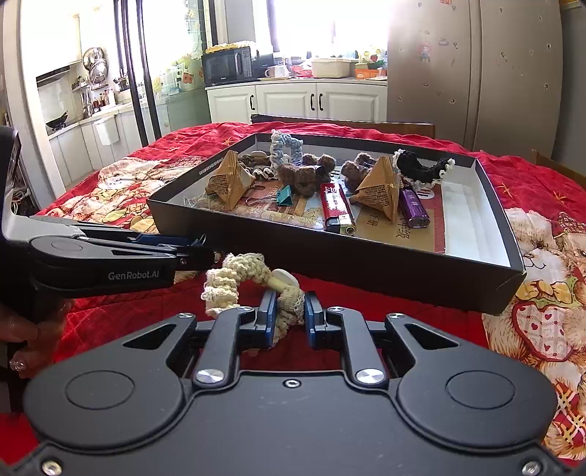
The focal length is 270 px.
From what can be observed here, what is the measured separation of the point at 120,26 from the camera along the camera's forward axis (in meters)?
2.247

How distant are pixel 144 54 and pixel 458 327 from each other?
200.7cm

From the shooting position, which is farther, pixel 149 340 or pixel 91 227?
pixel 91 227

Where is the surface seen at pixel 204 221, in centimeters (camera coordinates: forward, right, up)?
(21.3, -7.0, 0.8)

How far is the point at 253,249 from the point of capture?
20.6cm

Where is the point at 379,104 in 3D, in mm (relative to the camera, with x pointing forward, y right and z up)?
(1442, 526, 751)

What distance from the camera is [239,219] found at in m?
0.195

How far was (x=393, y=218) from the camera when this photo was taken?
0.232 m

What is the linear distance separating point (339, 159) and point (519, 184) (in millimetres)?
281

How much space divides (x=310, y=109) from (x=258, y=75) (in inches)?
19.71

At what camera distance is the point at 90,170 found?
2.852m

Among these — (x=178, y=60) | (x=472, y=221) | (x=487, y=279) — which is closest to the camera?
(x=487, y=279)

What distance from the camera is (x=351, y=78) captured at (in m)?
1.536

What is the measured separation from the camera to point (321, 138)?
35.7cm

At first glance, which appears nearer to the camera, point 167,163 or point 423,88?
point 167,163

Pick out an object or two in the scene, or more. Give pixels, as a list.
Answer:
- cream crocheted scrunchie (249,286)

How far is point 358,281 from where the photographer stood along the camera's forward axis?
179 mm

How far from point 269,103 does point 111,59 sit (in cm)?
282.5
